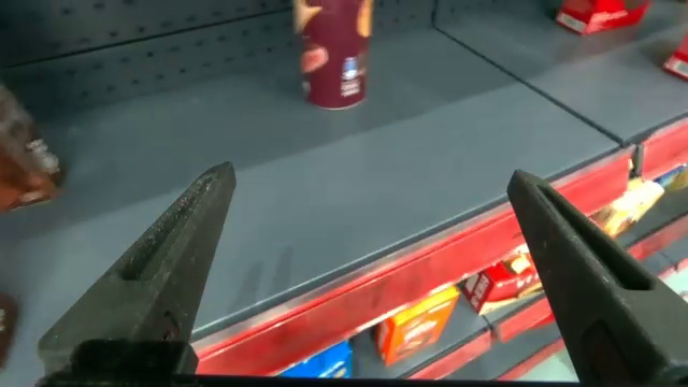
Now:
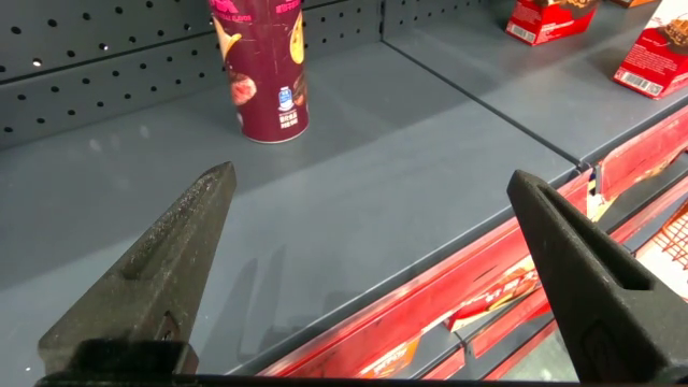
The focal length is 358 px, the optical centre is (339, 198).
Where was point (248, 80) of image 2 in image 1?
[319, 49]
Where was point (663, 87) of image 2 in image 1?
out of view
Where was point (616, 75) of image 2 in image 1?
[667, 64]
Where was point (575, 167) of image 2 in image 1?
[618, 145]
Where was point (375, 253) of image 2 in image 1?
[426, 204]
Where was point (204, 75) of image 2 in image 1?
[271, 50]
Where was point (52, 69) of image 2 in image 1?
[150, 36]
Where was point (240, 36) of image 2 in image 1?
[319, 7]
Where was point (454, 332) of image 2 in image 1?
[482, 315]
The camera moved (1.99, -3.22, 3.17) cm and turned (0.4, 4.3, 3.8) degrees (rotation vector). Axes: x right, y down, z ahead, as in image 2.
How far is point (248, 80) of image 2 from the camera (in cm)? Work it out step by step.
In image 1: (319, 49)
Lens distortion: small
With the camera's turn undone = (319, 49) rotated by (-0.4, -4.3, -3.8) degrees = (282, 53)
Parallax in x = 282 - 248 = 34 px
Pixels from centre = 282 - 339 = -57 px
Depth = (focal length * move right - pixels from centre * move ahead) / parallax = (358 * 1.99 - (-57) * 3.17) / 34 = (712.42 - (-180.69)) / 34 = 893.11 / 34 = 26.3 cm
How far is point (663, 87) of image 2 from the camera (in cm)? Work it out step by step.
In image 1: out of view, so can't triangulate
Estimated depth ~ 33.0 cm
